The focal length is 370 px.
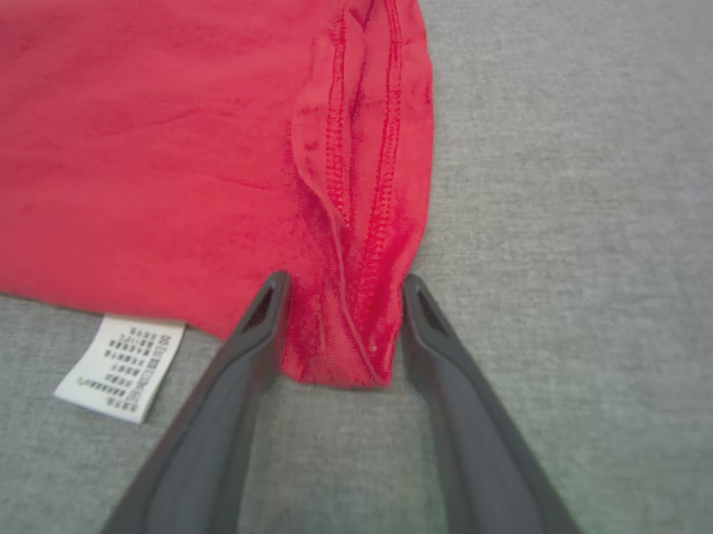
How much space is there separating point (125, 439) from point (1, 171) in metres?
0.120

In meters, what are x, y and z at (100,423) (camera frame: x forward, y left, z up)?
(0.088, 0.064, -0.039)

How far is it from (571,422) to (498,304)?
30 mm

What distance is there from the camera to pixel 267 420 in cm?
8.5

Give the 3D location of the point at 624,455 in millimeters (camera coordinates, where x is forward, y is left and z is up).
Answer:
(76, -56, -40)

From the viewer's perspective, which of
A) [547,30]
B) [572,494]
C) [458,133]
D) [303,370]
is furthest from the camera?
[547,30]

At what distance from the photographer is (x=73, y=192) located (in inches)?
4.88

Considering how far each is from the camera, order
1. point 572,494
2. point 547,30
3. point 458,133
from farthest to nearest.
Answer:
point 547,30
point 458,133
point 572,494

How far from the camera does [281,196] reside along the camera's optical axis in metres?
0.117

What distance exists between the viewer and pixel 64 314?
0.103 m

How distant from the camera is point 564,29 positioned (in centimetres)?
15.8

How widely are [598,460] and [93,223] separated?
155mm

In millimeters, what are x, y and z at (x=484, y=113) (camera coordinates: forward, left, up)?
(128, -45, 54)

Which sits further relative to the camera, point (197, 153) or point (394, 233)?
point (197, 153)

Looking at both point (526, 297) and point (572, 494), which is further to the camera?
point (526, 297)

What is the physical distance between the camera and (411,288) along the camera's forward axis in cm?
9.6

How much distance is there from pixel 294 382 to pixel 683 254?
4.26 inches

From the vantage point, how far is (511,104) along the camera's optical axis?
0.130 meters

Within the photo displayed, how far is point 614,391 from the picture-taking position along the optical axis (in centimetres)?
8.2

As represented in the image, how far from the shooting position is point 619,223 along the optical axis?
0.334 feet

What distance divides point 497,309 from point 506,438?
0.118ft

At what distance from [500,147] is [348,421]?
0.314 feet
